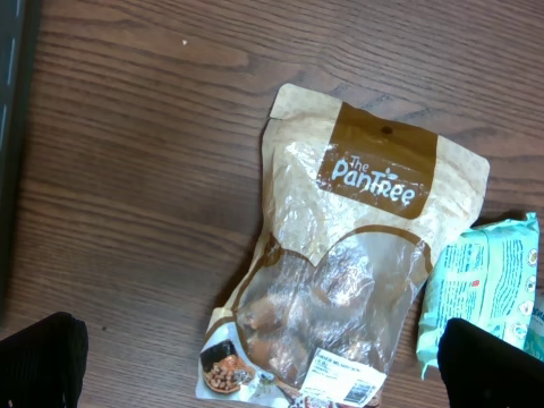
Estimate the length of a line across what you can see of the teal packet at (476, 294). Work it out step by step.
Physical size ≈ 7.7 cm
Opposite edges: (426, 289), (533, 301)
Size in pixels = √((533 − 426)² + (301 − 289)²) = 108 px
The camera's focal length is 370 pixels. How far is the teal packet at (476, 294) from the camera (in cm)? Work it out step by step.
Distance from the camera = focal length × physical size ÷ size in pixels = 370 × 7.7 ÷ 108 = 26.4 cm
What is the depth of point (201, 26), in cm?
24.5
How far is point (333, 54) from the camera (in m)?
0.252
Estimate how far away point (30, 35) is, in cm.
22.3
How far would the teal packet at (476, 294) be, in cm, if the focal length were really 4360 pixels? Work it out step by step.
Distance from the camera = focal length × physical size ÷ size in pixels = 4360 × 7.7 ÷ 108 = 310.9 cm
